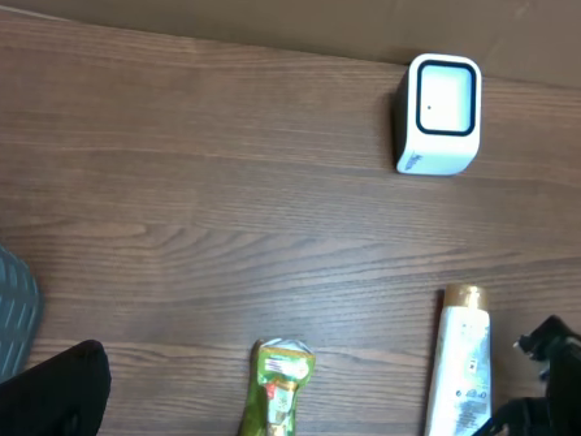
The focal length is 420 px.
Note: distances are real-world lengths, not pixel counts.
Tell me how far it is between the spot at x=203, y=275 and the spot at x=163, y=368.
distance from the spot at x=203, y=275 to the spot at x=163, y=368 is roughly 4.0 inches
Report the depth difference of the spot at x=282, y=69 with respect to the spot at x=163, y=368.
Relative to the camera, the spot at x=282, y=69 is deeper than the spot at x=163, y=368 by 4.8 inches.
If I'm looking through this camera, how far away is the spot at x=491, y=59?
The depth of the spot at x=491, y=59 is 21.9 inches.
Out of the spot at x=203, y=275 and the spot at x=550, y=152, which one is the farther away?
Between the spot at x=550, y=152 and the spot at x=203, y=275, the one that lies farther from the camera is the spot at x=550, y=152.
